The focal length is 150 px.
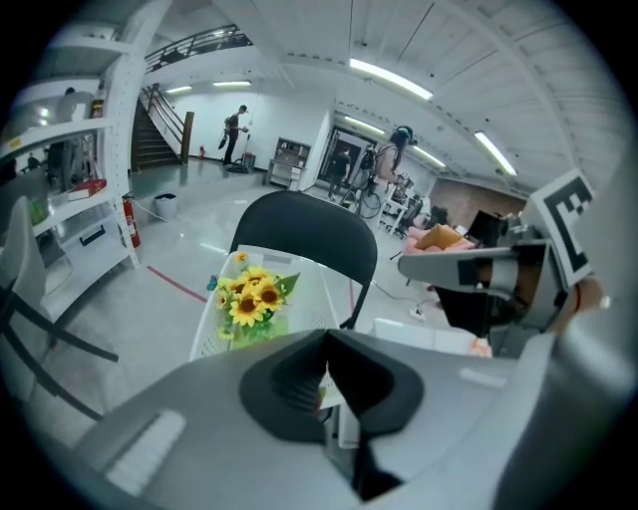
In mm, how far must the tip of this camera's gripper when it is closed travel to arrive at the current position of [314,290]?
324

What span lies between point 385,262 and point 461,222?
3.83m

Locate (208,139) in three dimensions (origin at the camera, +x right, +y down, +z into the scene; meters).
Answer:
(-3.291, -3.288, 3.040)

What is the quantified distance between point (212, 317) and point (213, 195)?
255.8 cm

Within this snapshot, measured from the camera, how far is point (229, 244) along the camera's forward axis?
4.321 feet

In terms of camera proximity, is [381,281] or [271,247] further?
[381,281]

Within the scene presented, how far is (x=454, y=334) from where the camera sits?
62.8 centimetres

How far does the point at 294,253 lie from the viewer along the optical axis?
43.6cm

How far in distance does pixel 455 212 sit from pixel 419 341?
5.45m

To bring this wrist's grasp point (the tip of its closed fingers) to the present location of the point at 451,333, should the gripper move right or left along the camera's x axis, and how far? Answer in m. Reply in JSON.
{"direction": "right", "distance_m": 0.697}

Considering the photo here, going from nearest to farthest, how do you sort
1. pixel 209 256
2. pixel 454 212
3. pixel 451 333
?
1. pixel 451 333
2. pixel 209 256
3. pixel 454 212

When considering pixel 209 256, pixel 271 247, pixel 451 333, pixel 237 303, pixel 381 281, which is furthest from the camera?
pixel 381 281

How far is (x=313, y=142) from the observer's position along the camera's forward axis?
127.20 inches

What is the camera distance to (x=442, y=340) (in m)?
0.57

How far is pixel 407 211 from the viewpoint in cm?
324.6

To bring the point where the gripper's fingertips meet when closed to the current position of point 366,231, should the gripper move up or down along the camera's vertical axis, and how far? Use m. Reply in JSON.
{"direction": "up", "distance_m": 0.122}

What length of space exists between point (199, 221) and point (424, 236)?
2.63 metres

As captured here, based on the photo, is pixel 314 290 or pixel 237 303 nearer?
pixel 237 303

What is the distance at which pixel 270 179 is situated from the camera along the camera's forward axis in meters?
3.61

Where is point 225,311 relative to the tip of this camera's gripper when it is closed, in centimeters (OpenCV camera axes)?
(-21.7, 6.8, 16.6)

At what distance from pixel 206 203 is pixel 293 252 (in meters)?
2.26

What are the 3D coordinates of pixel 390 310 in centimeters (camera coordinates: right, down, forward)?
(61.4, 51.9, 127.9)

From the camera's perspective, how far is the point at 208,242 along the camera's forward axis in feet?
4.02

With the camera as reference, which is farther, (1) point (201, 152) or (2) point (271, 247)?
(1) point (201, 152)

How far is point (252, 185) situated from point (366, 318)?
3454 mm

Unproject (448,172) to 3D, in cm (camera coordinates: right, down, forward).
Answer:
(468.9, -309.2, 429.4)

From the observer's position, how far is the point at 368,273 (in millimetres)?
442
